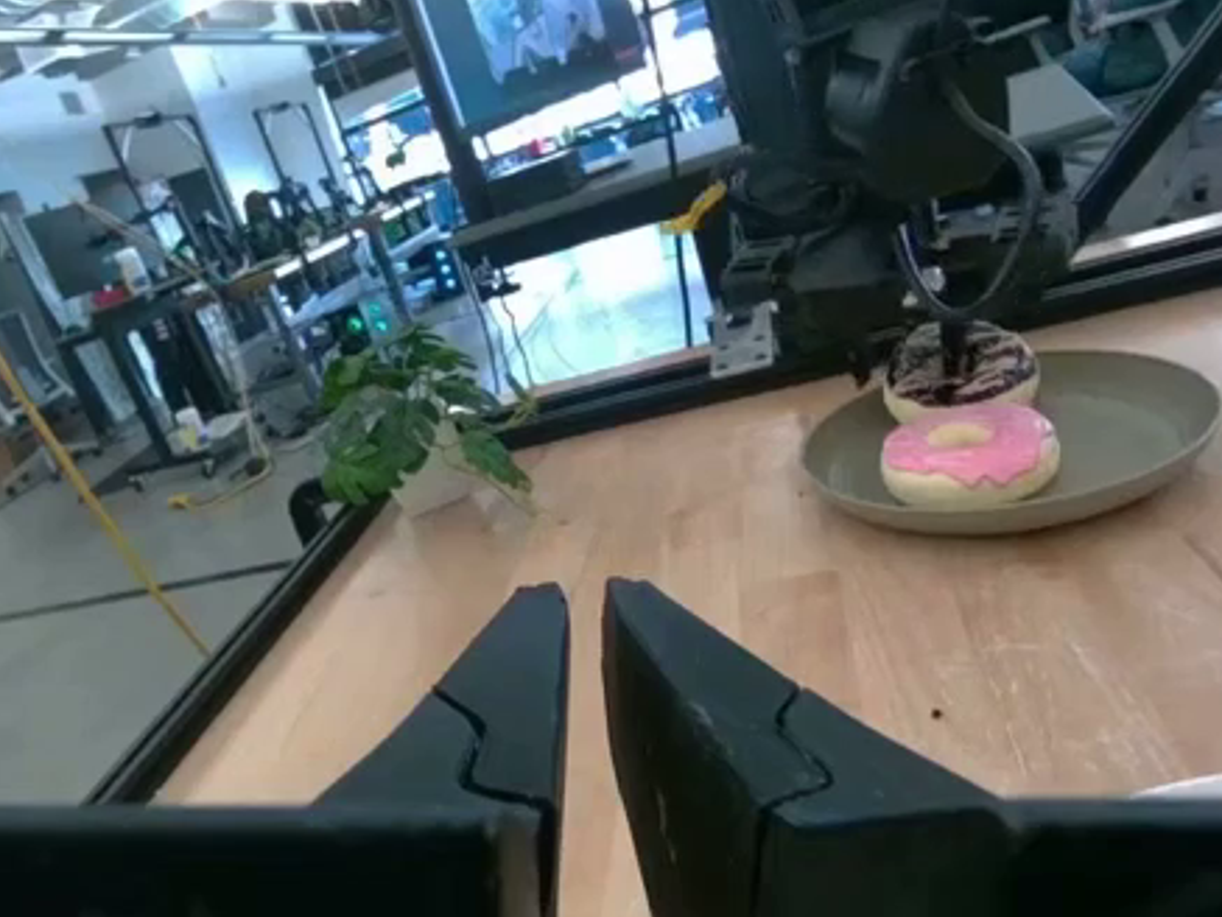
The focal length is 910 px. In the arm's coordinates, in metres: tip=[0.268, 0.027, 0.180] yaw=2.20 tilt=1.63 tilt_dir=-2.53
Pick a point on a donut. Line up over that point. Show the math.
Donut: pixel (968, 459)
Where the gripper would land: below the picture
Gap right in the picture ≈ 0.182 m
Gap up in the picture ≈ 0.313 m
Picture right, in the arm's axes = (cos(yaw), sin(yaw)) = (cos(2.20), sin(2.20)) = (-0.589, 0.808)
Picture up, in the arm's axes = (-sin(yaw), cos(yaw)) = (-0.808, -0.589)
Move = gap right * picture right + gap up * picture up = 0.182 * (-0.589, 0.808) + 0.313 * (-0.808, -0.589) = (-0.360, -0.037) m
Goal = tip + move = (0.268, 0.027) + (-0.360, -0.037) = (-0.092, -0.010) m
Distance to move = sqrt((-0.360)^2 + (-0.037)^2) = 0.362 m
Lined up already (within 0.02 m)? 0.362 >= 0.02, so no
